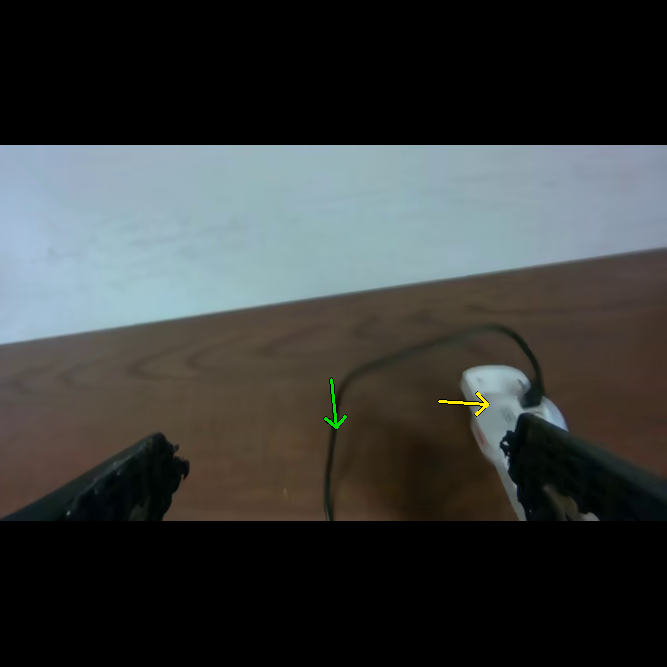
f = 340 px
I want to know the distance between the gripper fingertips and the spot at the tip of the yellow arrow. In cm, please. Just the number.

25.5

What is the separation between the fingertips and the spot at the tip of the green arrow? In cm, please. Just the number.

29.1

